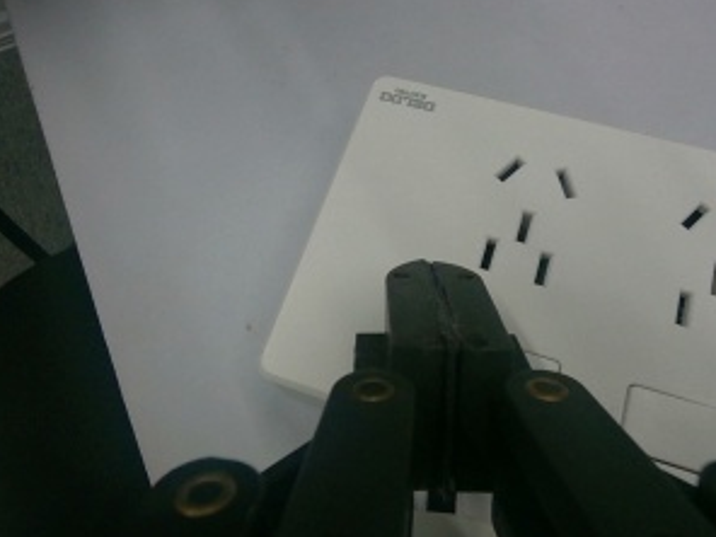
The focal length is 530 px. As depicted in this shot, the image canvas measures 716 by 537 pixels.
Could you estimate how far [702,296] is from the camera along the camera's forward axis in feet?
0.366

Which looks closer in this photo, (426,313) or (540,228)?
(426,313)

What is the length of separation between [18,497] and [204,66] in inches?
5.86

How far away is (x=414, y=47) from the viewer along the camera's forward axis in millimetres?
176

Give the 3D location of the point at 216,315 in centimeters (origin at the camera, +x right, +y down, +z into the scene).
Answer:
(-4.0, 1.3, 15.1)

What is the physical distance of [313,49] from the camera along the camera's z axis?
0.591ft

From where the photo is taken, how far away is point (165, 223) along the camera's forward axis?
0.536 feet

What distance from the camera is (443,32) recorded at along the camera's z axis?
177mm

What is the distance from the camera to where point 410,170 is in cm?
13.1

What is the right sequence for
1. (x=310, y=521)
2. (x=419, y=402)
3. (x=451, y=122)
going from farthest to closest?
(x=451, y=122) > (x=419, y=402) > (x=310, y=521)

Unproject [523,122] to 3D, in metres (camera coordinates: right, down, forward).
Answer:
(0.042, -0.037, 0.132)

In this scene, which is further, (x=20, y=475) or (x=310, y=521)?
(x=20, y=475)

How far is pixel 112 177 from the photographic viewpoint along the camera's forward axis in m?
0.172

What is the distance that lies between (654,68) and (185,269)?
0.520 feet

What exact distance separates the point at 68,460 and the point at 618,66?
0.699 feet

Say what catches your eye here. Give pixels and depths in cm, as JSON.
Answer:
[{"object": "white power strip", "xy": [647, 264], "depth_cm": 11.5}]

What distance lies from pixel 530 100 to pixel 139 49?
5.36 inches

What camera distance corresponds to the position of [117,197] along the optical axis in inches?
6.66
